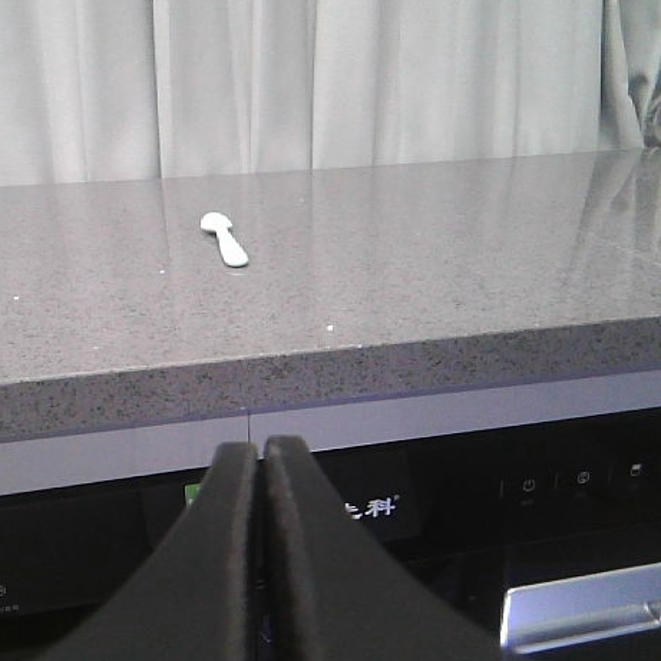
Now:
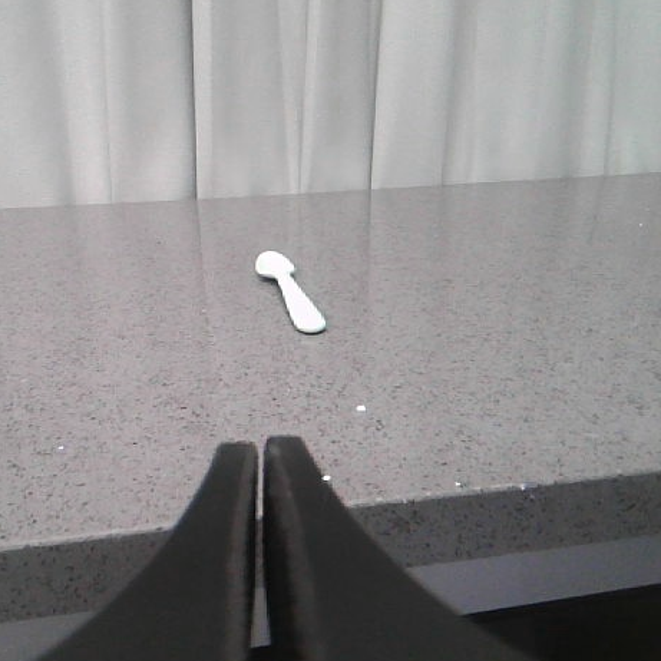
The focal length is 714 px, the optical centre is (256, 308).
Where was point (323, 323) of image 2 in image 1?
[246, 260]
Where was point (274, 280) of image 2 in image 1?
[214, 233]
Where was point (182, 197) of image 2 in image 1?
[149, 176]
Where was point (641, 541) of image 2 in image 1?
[452, 391]
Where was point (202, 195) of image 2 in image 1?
[166, 175]
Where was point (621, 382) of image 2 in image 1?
[454, 290]
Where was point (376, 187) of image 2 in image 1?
[316, 167]
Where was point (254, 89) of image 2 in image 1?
[208, 84]
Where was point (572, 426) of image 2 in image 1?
[407, 314]
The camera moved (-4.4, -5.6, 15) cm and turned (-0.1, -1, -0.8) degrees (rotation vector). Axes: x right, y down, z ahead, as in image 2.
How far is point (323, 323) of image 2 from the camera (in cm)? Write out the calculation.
Same point in image 1: (246, 260)
Lens distortion: small
Without the rotation = (246, 260) rotated by (0.1, 1, 0.8) degrees = (259, 259)
Parallax in x = 259 - 323 = -64 px
Pixels from centre = 259 - 256 = 3 px
Depth = (focal length · move right - pixels from centre · move ahead) / parallax = (714 · (-4.4) - 3 · 15) / (-64) = (-3141.6 - 45) / (-64) = -3186.6 / (-64) = 49.8 cm
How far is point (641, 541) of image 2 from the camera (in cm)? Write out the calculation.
Same point in image 1: (452, 391)
Lens distortion: small
Without the rotation = (452, 391) rotated by (0.1, 1, 0.8) degrees = (464, 393)
Parallax in x = 464 - 641 = -177 px
Pixels from centre = 464 - 256 = 208 px
Depth = (focal length · move right - pixels from centre · move ahead) / parallax = (714 · (-4.4) - 208 · 15) / (-177) = (-3141.6 - 3120) / (-177) = -6261.6 / (-177) = 35.4 cm
